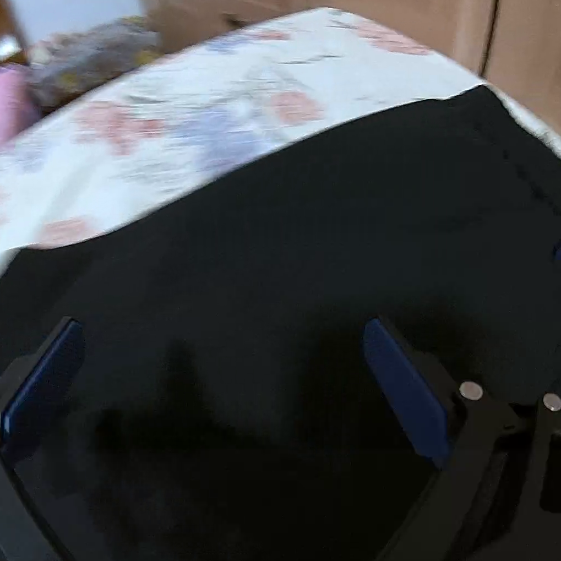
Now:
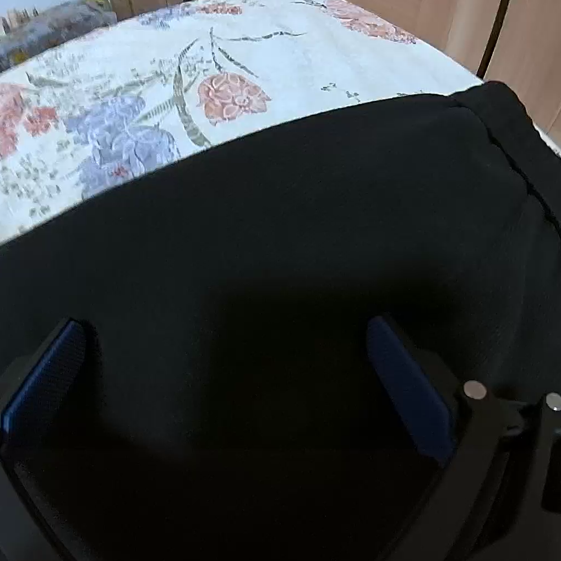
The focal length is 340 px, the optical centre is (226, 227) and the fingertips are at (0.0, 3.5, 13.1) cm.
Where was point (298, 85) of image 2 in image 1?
[340, 98]
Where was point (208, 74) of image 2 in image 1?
[273, 92]
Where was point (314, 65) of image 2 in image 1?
[352, 81]
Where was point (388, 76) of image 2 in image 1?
[408, 84]
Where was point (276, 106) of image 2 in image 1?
[327, 114]
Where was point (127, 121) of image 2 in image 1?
[221, 128]
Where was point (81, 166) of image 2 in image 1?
[193, 160]
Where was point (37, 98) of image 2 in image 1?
[139, 112]
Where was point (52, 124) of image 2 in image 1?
[162, 131]
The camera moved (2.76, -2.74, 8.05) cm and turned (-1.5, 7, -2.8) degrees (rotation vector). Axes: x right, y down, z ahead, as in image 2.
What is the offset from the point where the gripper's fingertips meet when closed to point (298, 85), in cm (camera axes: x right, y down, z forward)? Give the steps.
In image 1: (340, 98)
Lens distortion: too large to triangulate
Depth ≈ 21.2 cm
Right of the camera ≈ 4.8 cm
Down from the camera ≈ -9.6 cm
From the fingertips = (right, down, depth) - fingertips = (4.8, -9.6, 21.2) - (0.0, 3.5, 13.1) = (4.8, -13.1, 8.1) cm
Between the fingers? no
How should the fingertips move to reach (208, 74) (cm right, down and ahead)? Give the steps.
In image 1: (273, 92)
Lens distortion: too large to triangulate
Depth ≈ 22.3 cm
Right of the camera ≈ -1.3 cm
Down from the camera ≈ -10.8 cm
From the fingertips = (right, down, depth) - fingertips = (-1.3, -10.8, 22.3) - (0.0, 3.5, 13.1) = (-1.3, -14.3, 9.2) cm
Between the fingers? no
